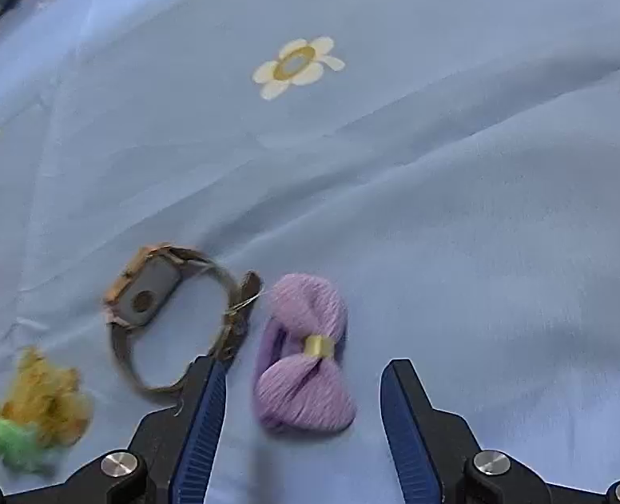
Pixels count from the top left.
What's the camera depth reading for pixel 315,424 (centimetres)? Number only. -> 13.7
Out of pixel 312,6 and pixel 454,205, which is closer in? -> pixel 454,205
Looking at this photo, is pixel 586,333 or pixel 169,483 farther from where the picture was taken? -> pixel 586,333
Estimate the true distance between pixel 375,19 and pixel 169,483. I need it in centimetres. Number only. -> 23.6
